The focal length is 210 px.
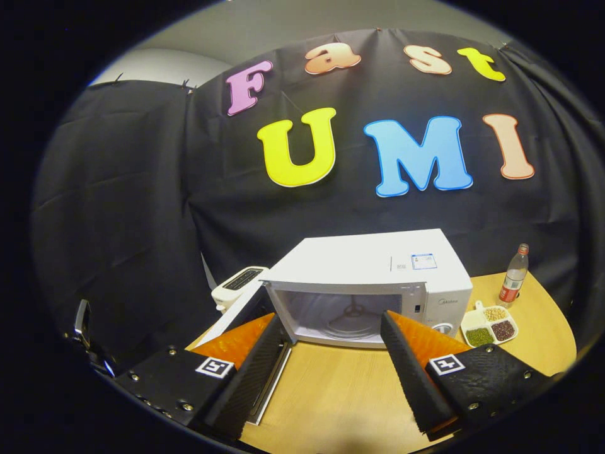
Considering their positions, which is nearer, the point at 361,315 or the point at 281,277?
the point at 281,277

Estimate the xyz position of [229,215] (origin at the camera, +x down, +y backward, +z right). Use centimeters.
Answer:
(-5.6, -80.4, -30.6)

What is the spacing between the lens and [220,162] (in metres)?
0.770

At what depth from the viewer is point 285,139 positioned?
661mm

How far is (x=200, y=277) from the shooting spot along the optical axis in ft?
2.627

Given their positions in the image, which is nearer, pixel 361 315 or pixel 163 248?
pixel 361 315

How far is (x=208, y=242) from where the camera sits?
0.831 meters

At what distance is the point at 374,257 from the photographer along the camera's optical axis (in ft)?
1.342

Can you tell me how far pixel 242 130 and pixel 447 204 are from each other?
2.721 feet

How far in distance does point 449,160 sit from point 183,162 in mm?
1073

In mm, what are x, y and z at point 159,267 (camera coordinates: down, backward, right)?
(217, -787, -717)

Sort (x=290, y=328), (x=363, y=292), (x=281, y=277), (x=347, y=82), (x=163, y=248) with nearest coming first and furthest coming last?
1. (x=363, y=292)
2. (x=281, y=277)
3. (x=290, y=328)
4. (x=347, y=82)
5. (x=163, y=248)

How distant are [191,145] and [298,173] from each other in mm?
558

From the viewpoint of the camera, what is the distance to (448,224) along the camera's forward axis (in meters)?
0.541

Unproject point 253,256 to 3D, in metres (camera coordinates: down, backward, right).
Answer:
(0.143, -0.836, -0.211)

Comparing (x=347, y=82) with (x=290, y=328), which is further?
(x=347, y=82)

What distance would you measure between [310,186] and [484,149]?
2.142ft

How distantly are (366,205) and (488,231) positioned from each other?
0.471 metres

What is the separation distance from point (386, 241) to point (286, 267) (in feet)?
0.854

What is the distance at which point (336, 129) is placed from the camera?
597 millimetres

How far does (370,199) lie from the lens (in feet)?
2.056

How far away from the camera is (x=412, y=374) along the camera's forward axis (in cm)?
6.0

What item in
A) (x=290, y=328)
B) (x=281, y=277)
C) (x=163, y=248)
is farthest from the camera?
(x=163, y=248)
